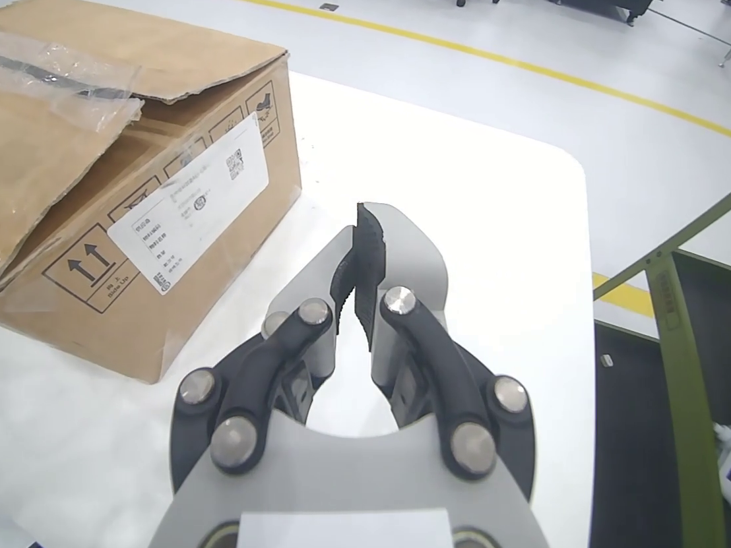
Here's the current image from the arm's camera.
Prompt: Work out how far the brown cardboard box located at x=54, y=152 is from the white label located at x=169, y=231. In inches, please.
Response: ~2.8 in

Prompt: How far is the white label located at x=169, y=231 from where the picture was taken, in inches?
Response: ~8.0 in

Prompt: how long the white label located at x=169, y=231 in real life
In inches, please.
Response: ~5.0 in

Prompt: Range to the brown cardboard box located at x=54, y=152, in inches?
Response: ~5.9 in

